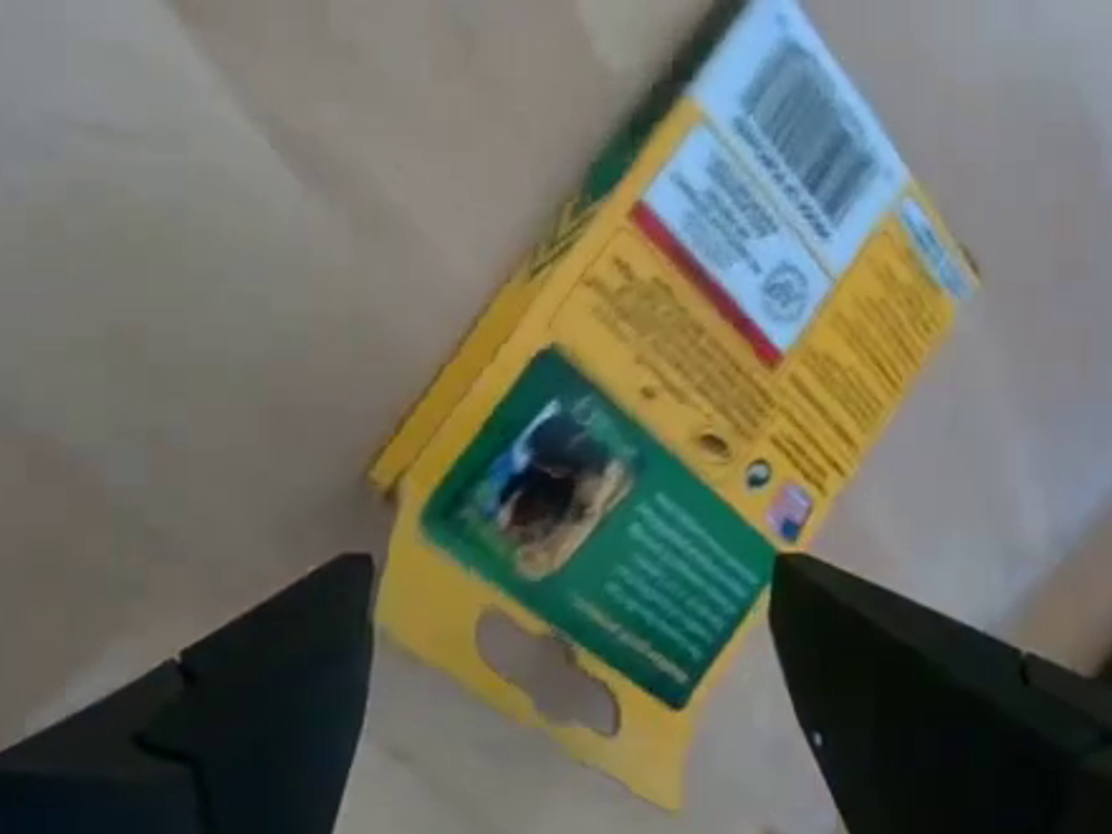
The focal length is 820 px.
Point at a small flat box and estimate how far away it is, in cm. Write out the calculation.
Pixel: (676, 430)
Endpoints: (485, 701), (858, 91)
Size in pixels = √((858 − 485)² + (701 − 91)²) = 715 px
Actual size ≈ 11.4 cm
Distance = focal length × actual size / size in pixels = 820 × 11.4 / 715 = 13.1 cm
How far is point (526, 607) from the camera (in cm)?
12.4
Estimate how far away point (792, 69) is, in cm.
12.7
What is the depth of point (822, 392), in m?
0.143
